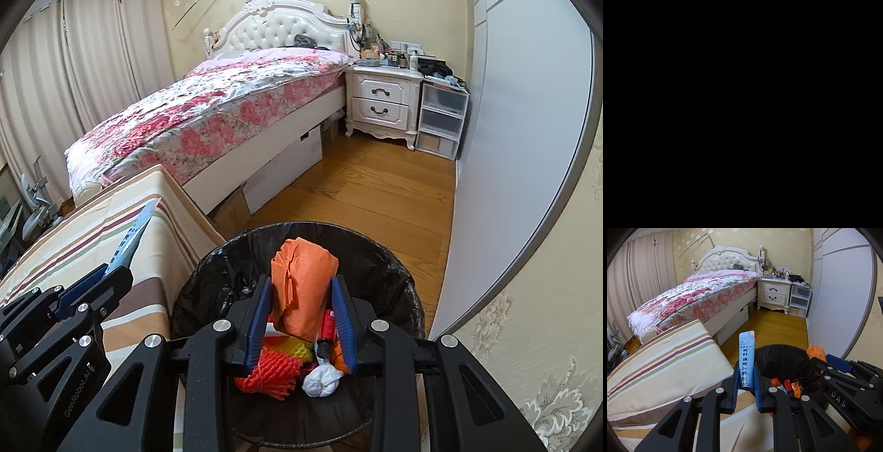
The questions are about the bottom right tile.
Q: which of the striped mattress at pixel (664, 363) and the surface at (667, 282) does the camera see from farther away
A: The surface at (667, 282).
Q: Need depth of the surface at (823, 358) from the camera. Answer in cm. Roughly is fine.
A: 14 cm.
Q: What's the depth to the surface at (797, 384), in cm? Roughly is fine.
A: 31 cm.
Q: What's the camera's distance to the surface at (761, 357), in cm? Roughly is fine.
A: 32 cm.
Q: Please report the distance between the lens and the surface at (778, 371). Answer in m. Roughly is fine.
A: 0.33 m.
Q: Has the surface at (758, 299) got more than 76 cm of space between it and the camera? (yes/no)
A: Yes.
